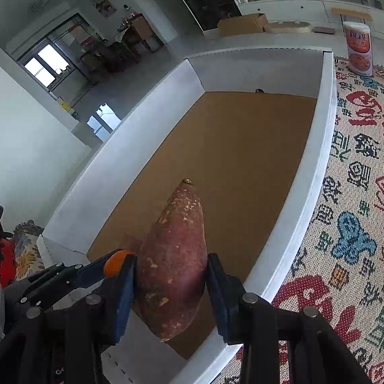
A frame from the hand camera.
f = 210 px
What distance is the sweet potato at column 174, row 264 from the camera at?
In this image, the depth of the sweet potato at column 174, row 264 is roughly 10.1 cm.
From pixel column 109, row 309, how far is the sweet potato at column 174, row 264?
The actual distance between pixel column 109, row 309 and the sweet potato at column 174, row 264 is close to 4.2 cm.
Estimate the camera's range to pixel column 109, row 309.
The camera is separated from pixel column 109, row 309 by 6.7 cm.
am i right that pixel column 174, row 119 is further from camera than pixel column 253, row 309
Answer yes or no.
Yes
